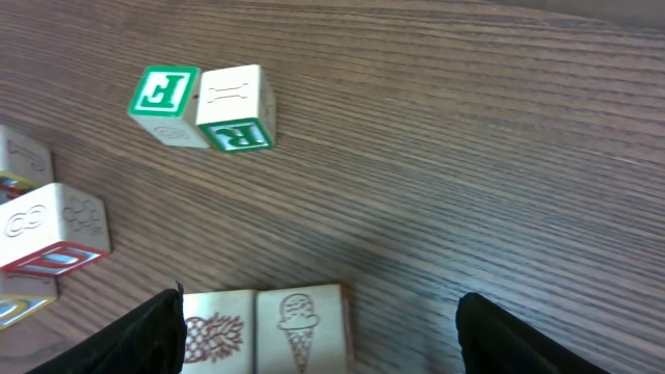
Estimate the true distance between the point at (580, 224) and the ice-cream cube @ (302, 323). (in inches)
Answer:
roughly 4.9 in
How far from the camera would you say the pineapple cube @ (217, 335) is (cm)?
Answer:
roughly 11.8 cm
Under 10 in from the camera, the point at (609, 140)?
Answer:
yes
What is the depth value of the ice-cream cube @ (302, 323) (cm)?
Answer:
roughly 11.5 cm
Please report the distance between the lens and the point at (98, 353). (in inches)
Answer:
roughly 2.4 in
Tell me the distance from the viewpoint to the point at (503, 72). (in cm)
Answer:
roughly 17.7 cm
